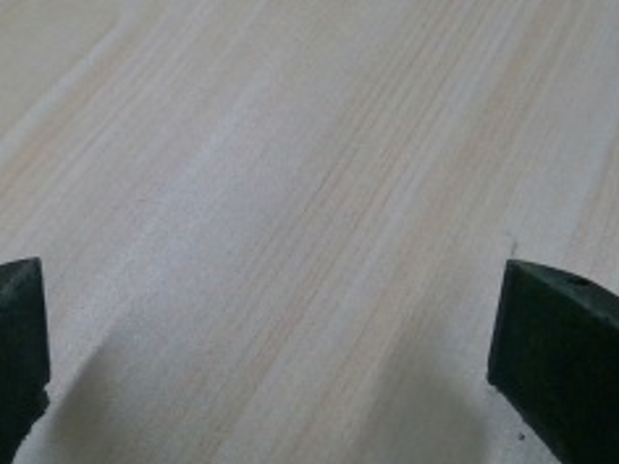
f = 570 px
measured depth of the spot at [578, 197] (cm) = 14
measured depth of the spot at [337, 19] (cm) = 16
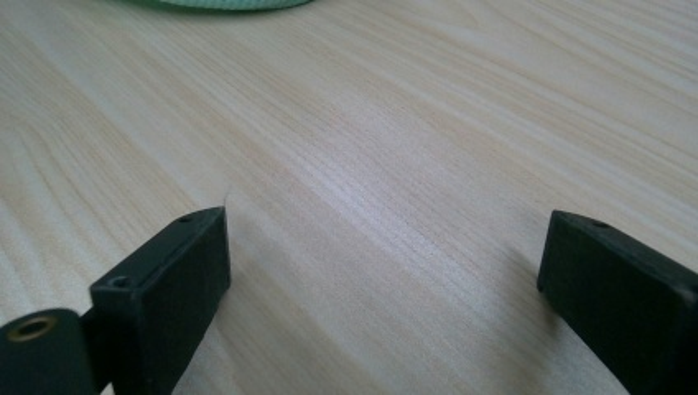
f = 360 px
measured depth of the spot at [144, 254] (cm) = 6
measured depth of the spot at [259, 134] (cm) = 12
